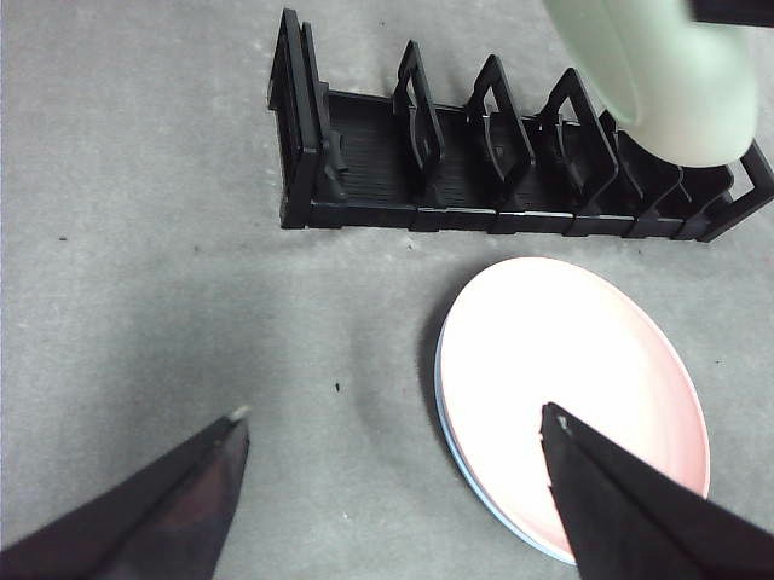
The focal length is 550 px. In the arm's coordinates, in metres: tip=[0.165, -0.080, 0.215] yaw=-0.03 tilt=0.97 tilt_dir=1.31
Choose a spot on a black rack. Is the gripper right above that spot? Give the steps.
Black rack: pixel (409, 162)
Going straight down, the gripper lands at: (277, 548)
Gap right in the picture ≈ 0.064 m
Gap up in the picture ≈ 0.264 m
Picture right, in the arm's axes = (cos(yaw), sin(yaw)) = (cos(-0.03), sin(-0.03)) = (1.000, -0.030)
Picture up, in the arm's axes = (-sin(yaw), cos(yaw)) = (0.030, 1.000)
Move = gap right × picture right + gap up × picture up = 0.064 × (1.000, -0.030) + 0.264 × (0.030, 1.000) = (0.072, 0.262) m
Target = tip + move = (0.165, -0.080) + (0.072, 0.262) = (0.237, 0.182) m
Length of the move = √(0.072² + 0.262²) = 0.272 m
Lined up (within 0.02 m)? 0.272 ≥ 0.02, so no
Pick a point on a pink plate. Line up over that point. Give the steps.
Pink plate: pixel (538, 331)
Going straight down, the gripper lands at: (277, 548)
Gap right in the picture ≈ 0.171 m
Gap up in the picture ≈ 0.149 m
Picture right, in the arm's axes = (cos(yaw), sin(yaw)) = (cos(-0.03), sin(-0.03)) = (1.000, -0.030)
Picture up, in the arm's axes = (-sin(yaw), cos(yaw)) = (0.030, 1.000)
Move = gap right × picture right + gap up × picture up = 0.171 × (1.000, -0.030) + 0.149 × (0.030, 1.000) = (0.175, 0.144) m
Target = tip + move = (0.165, -0.080) + (0.175, 0.144) = (0.340, 0.064) m
Length of the move = √(0.175² + 0.144²) = 0.227 m
Lined up before the move (within 0.02 m)? 0.227 ≥ 0.02, so no
